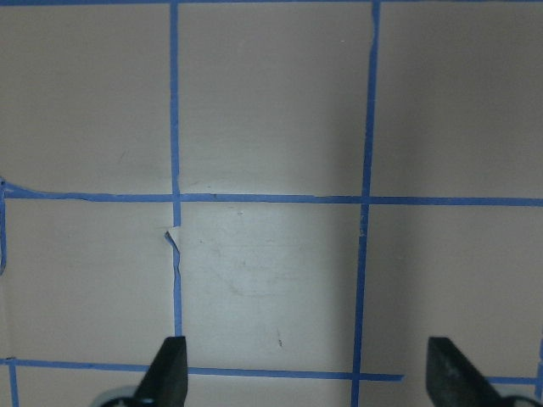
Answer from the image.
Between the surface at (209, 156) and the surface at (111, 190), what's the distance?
About 13.7 centimetres, straight-line.
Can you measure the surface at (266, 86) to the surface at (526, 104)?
31.3 centimetres or so.
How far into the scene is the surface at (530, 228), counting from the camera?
Depth: 49.1 centimetres.
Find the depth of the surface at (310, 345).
The depth is 52.9 centimetres.
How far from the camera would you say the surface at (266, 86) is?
It's roughly 48.0 centimetres from the lens.
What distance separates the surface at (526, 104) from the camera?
I'd estimate 46.9 centimetres.
